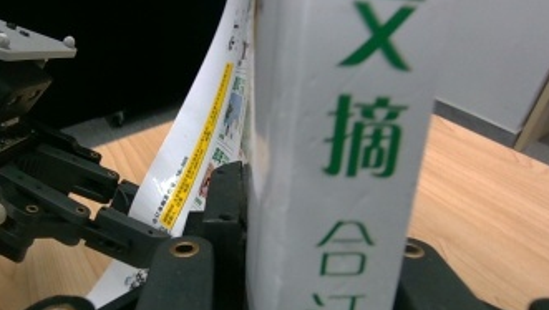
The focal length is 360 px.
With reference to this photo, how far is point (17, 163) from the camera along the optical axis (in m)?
0.182

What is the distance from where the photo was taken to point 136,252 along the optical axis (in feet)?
0.581

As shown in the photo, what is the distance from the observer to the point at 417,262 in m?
0.071

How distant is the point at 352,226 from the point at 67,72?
1392mm

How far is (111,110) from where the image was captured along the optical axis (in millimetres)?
1397

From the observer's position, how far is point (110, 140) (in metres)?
1.425

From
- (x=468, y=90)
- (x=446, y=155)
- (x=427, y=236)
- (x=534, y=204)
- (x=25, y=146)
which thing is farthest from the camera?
(x=468, y=90)

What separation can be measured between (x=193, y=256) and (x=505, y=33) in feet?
5.045

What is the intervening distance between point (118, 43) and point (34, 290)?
1197 millimetres

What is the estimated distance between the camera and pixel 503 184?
14.11 inches

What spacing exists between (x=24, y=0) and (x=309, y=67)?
1293mm

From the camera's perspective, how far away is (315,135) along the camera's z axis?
44 mm

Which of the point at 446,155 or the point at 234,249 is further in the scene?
the point at 446,155

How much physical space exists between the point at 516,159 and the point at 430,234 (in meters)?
0.160

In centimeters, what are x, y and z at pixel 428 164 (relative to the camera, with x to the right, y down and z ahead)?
(15.6, 1.1, 38.1)

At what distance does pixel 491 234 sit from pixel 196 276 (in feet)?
1.026

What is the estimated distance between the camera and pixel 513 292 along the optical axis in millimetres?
264

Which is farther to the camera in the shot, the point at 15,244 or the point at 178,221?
the point at 178,221

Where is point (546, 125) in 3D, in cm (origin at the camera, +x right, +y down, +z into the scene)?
(102.5, -11.1, 145.8)

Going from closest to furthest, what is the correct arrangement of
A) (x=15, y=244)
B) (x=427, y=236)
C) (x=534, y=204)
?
(x=15, y=244), (x=427, y=236), (x=534, y=204)

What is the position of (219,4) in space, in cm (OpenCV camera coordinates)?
(-21.9, -59.8, 143.6)

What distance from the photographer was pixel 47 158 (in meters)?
0.195

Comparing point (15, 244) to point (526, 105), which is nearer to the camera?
point (15, 244)
